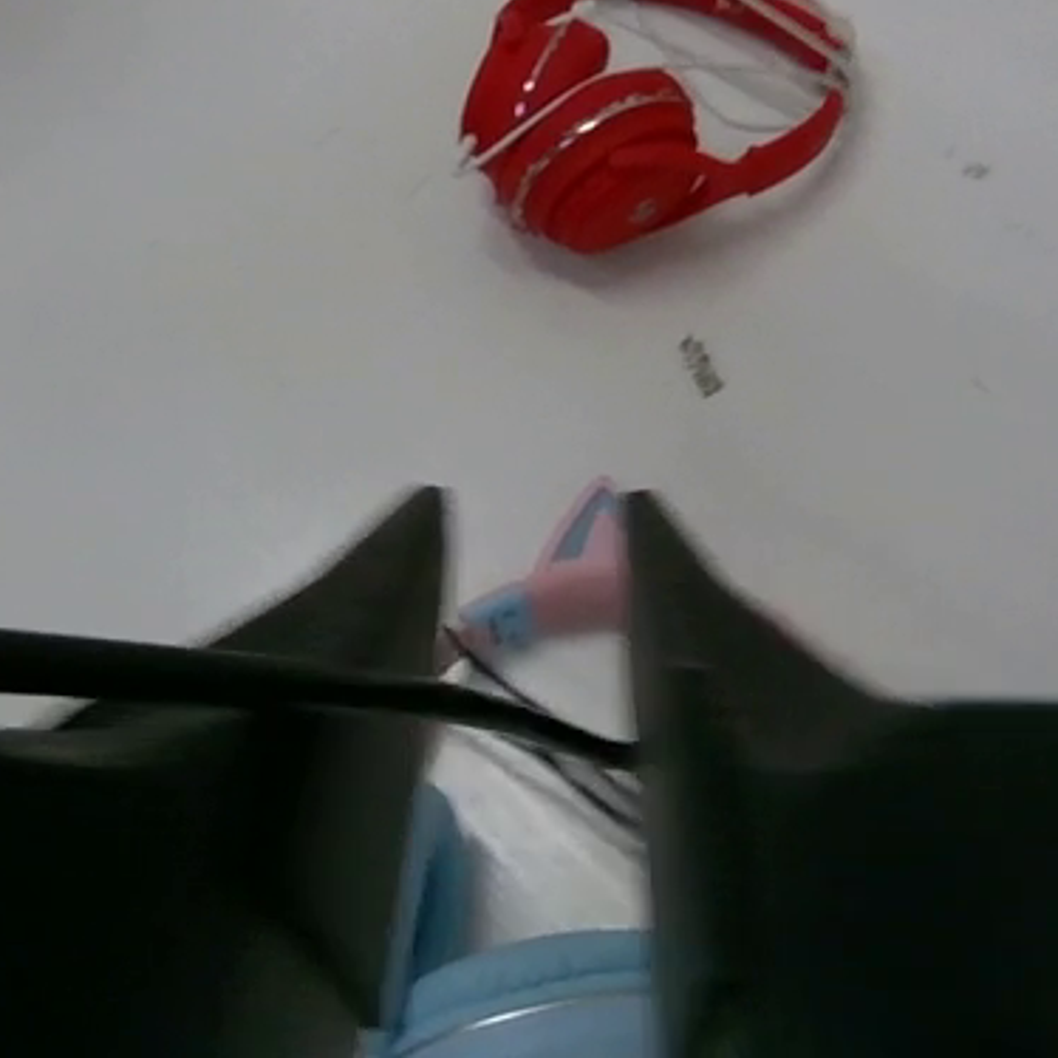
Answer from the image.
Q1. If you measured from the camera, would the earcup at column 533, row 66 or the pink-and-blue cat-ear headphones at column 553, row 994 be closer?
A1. The pink-and-blue cat-ear headphones.

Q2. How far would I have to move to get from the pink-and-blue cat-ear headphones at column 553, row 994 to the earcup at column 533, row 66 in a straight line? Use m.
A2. 0.348 metres.

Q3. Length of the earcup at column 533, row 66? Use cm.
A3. 6.6 centimetres.

